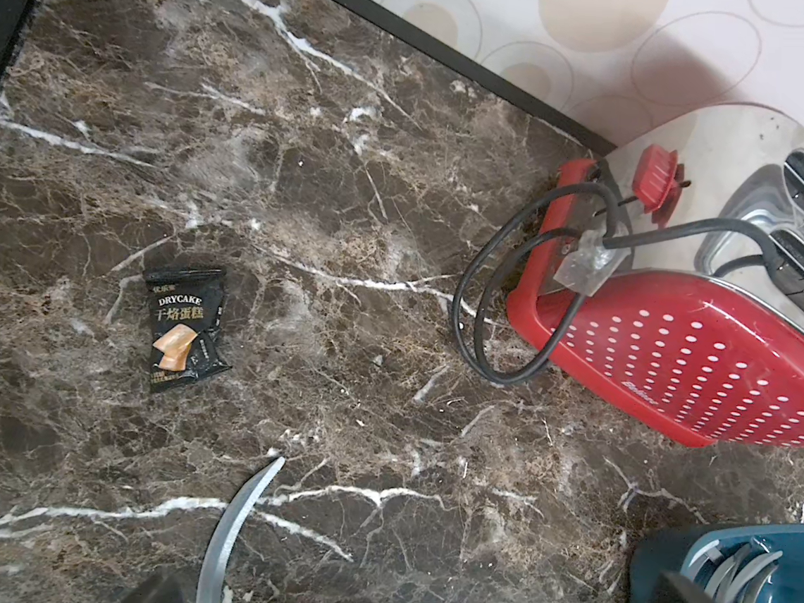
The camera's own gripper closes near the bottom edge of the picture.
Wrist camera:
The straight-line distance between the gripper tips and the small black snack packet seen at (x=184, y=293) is 29 centimeters.
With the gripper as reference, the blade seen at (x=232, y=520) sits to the left.
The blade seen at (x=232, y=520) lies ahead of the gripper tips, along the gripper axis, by 18 centimeters.
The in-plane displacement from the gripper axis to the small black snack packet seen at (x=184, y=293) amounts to 16 centimeters left and 4 centimeters down.
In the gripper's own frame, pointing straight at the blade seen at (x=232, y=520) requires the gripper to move down.
